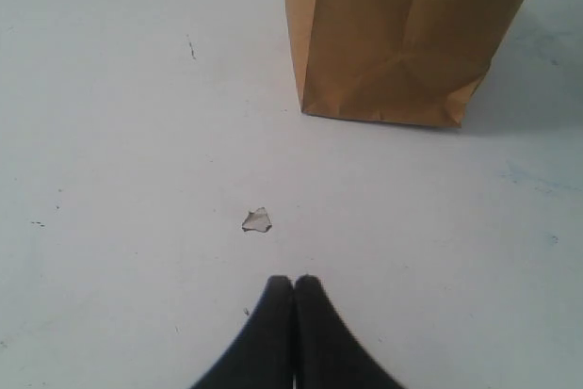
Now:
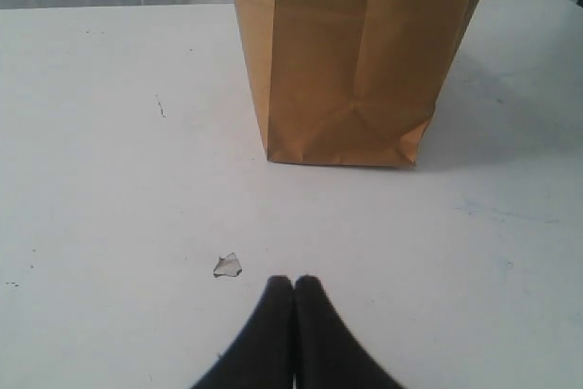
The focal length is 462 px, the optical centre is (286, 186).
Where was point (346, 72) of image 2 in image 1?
[396, 19]
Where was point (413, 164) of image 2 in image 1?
[458, 125]
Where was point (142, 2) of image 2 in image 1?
out of view
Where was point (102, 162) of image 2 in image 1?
[129, 103]
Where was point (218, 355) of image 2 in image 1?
[244, 312]
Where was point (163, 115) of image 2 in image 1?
[193, 57]
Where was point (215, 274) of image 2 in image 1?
[243, 228]
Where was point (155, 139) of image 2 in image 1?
[185, 83]
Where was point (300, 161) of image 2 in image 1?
[337, 115]
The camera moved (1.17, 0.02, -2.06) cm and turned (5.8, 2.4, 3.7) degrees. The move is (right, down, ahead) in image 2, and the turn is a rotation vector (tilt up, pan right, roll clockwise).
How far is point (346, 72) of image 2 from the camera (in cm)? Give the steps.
In image 1: (396, 19)
Lens distortion: small
Without the rotation = (396, 19) rotated by (-5.8, -2.4, -3.7) degrees = (364, 66)
Parallax in x = 364 - 346 = 18 px
Pixels from centre = 364 - 286 = 78 px
Depth = (focal length · move right - pixels from centre · move ahead) / parallax = (462 · 1.17 - 78 · (-2.06)) / 18 = (540.54 - (-160.68)) / 18 = 701.22 / 18 = 39.0 cm
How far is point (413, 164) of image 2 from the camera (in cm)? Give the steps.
In image 1: (458, 125)
Lens distortion: small
Without the rotation = (458, 125) rotated by (-5.8, -2.4, -3.7) degrees = (432, 163)
Parallax in x = 432 - 413 = 19 px
Pixels from centre = 432 - 286 = 146 px
Depth = (focal length · move right - pixels from centre · move ahead) / parallax = (462 · 1.17 - 146 · (-2.06)) / 19 = (540.54 - (-300.76)) / 19 = 841.3 / 19 = 44.3 cm
